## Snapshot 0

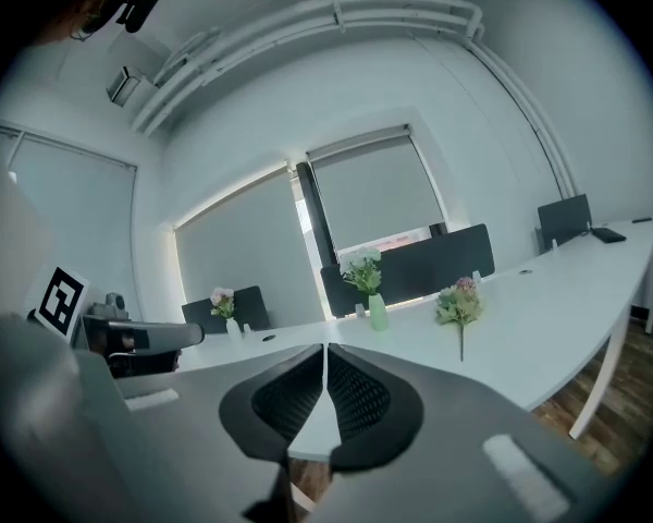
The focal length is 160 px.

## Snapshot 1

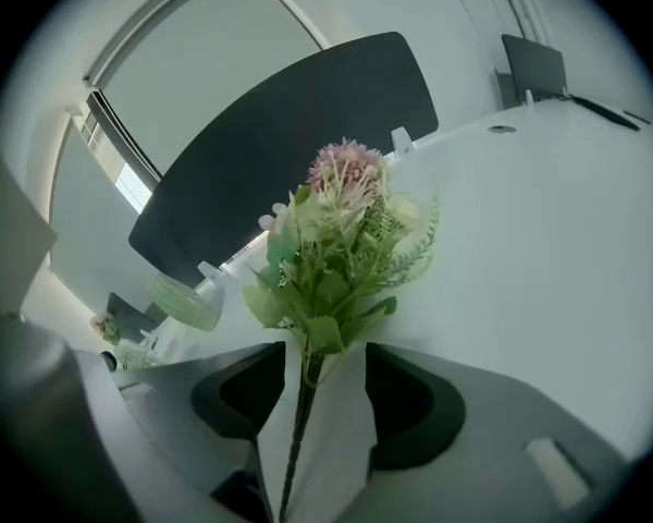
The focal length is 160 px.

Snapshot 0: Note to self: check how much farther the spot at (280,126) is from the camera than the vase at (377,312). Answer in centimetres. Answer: 32.9
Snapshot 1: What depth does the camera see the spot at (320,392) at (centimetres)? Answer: 10.0
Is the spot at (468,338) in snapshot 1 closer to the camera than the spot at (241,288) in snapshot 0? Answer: Yes
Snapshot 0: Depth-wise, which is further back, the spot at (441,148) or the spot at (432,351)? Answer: spot at (441,148)
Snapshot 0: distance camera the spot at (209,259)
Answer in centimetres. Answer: 110.9
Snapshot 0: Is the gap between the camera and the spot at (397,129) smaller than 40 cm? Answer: No
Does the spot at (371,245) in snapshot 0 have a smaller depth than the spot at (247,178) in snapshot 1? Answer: No
